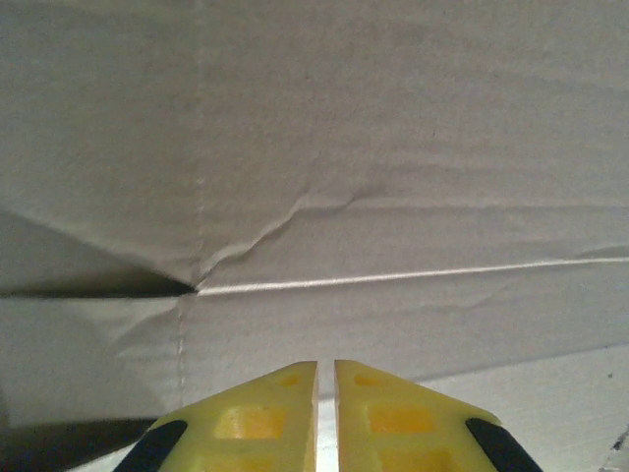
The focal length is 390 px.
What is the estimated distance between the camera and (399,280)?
5.59 inches

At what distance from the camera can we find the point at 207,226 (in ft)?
0.35

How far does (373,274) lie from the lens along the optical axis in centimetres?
13.7

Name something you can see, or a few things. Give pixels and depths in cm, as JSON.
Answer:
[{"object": "cardboard", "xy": [344, 147], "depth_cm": 11.0}]

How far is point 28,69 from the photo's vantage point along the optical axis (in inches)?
3.12

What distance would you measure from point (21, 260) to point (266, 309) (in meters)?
0.07

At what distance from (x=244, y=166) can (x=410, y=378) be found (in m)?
0.12

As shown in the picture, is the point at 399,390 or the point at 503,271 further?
the point at 503,271

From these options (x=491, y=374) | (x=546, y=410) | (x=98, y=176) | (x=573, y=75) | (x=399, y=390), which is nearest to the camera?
(x=399, y=390)

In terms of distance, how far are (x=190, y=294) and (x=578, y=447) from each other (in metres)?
0.32

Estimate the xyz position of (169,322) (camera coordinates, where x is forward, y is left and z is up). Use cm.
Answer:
(11.9, 4.6, -2.6)

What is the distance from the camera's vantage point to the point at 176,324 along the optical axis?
120mm

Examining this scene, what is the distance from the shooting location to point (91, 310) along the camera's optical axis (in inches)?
4.29

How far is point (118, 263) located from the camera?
0.10m

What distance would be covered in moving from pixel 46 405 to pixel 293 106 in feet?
0.39

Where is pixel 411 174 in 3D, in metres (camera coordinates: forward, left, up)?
(0.122, -0.029, 0.020)

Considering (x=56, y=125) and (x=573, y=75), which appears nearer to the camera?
(x=56, y=125)

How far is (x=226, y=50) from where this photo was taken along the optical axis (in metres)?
0.09
